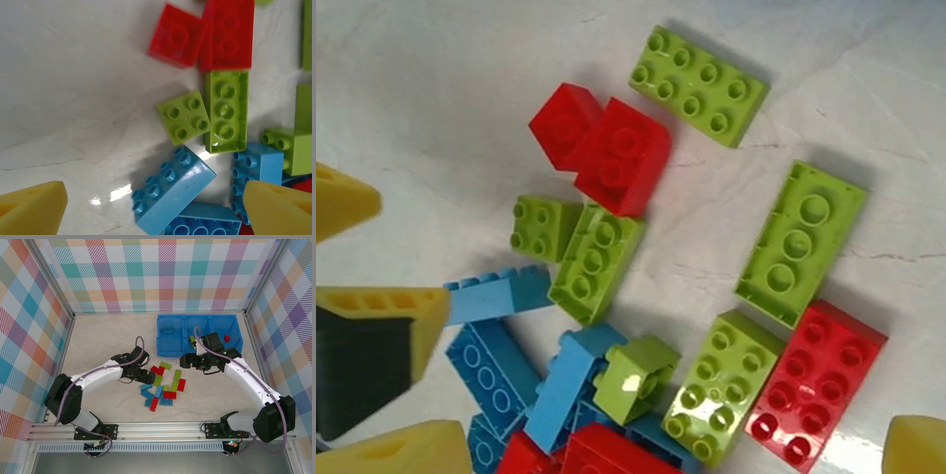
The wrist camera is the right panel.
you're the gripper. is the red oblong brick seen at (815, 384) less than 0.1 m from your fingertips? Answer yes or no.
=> No
